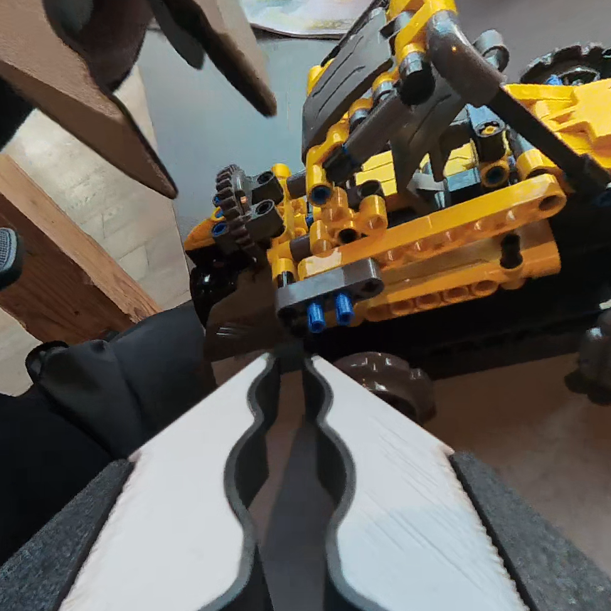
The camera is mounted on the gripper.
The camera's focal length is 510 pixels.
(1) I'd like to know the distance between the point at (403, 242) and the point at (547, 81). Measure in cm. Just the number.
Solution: 10.7
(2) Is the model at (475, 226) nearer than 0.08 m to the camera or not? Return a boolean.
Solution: False
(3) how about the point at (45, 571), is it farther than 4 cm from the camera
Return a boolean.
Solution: True
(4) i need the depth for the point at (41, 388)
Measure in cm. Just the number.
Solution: 35.5
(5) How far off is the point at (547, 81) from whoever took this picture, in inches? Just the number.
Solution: 8.2
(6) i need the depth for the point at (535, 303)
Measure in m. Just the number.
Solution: 0.161
